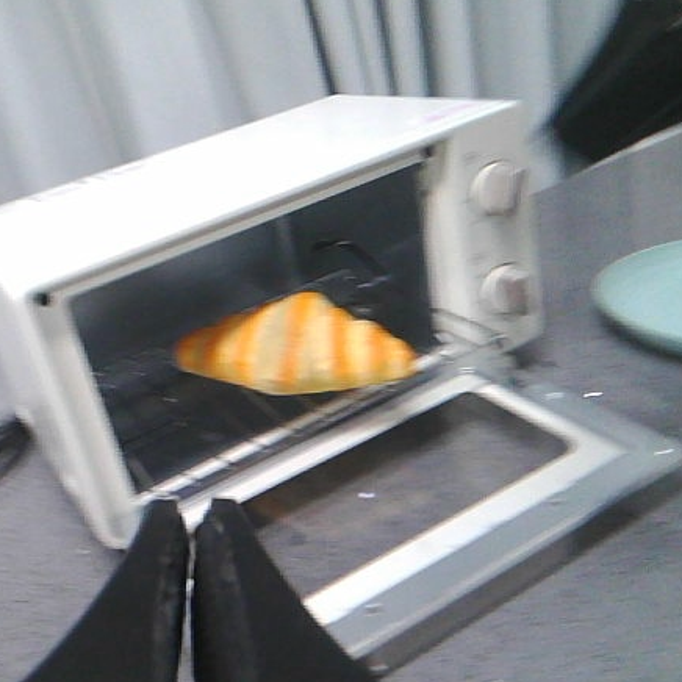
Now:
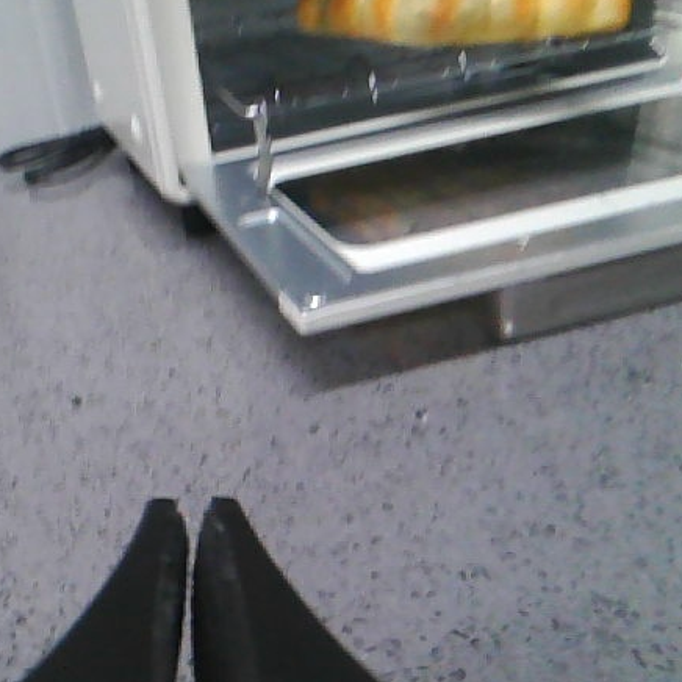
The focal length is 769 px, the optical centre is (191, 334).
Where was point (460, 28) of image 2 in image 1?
[300, 387]
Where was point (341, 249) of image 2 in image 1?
hidden
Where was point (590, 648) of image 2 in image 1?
out of view
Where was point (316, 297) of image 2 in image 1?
out of view
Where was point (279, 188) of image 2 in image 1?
hidden
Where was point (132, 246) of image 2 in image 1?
[78, 575]
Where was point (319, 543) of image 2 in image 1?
out of view
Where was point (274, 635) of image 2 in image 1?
on the gripper
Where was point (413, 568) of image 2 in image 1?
out of view
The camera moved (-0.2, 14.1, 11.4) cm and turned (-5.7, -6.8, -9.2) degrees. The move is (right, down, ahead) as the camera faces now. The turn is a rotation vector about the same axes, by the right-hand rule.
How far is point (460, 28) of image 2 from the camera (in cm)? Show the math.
Match in image 1: (300, 387)
Lens distortion: small
With the camera's turn undone = (300, 387) rotated by (5.7, 6.8, 9.2) degrees = (390, 336)
Parallax in y = 336 - 28 = 308 px
Pixels from centre = 336 - 334 = 2 px
Depth = (focal length * move down - pixels from centre * move ahead) / parallax = (769 * 14.1 - 2 * 11.4) / 308 = (10842.9 - 22.8) / 308 = 10820.1 / 308 = 35.1 cm
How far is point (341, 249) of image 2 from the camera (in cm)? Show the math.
Match in image 1: hidden, so can't triangulate
Depth ~ 27.5 cm
